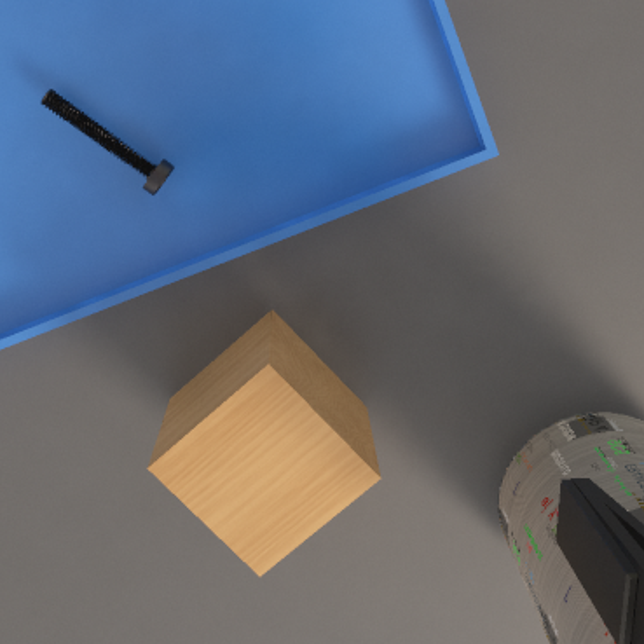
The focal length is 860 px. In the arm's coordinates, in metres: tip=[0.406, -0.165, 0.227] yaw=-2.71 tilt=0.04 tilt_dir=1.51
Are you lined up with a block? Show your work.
Block: at (266, 444)
Going straight down, the gripper lands at: (276, 275)
Error right in the picture ≈ -0.002 m
Error up in the picture ≈ -0.037 m
Picture right, in the arm's axes = (cos(yaw), sin(yaw)) = (cos(-2.71), sin(-2.71)) = (-0.908, -0.418)
Picture up, in the arm's axes = (-sin(yaw), cos(yaw)) = (0.418, -0.908)
Move = error right × picture right + error up × picture up = -0.002 × (-0.908, -0.418) + (-0.037) × (0.418, -0.908) = (-0.014, 0.034) m
Goal = tip + move = (0.406, -0.165) + (-0.014, 0.034) = (0.392, -0.131) m
Length of the move = √((-0.014)² + 0.034²) = 0.037 m
Lined up (within 0.02 m)? 0.037 ≥ 0.02, so no
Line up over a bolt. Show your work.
Bolt: at (109, 142)
Going straight down, the gripper lands at: (276, 275)
Error right in the picture ≈ -0.052 m
Error up in the picture ≈ 0.044 m
Picture right, in the arm's axes = (cos(yaw), sin(yaw)) = (cos(-2.71), sin(-2.71)) = (-0.908, -0.418)
Picture up, in the arm's axes = (-sin(yaw), cos(yaw)) = (0.418, -0.908)
Move = error right × picture right + error up × picture up = -0.052 × (-0.908, -0.418) + 0.044 × (0.418, -0.908) = (0.066, -0.018) m
Goal = tip + move = (0.406, -0.165) + (0.066, -0.018) = (0.472, -0.183) m
Length of the move = √(0.066² + (-0.018)²) = 0.068 m
Lined up before the move (within 0.02 m)? 0.068 ≥ 0.02, so no
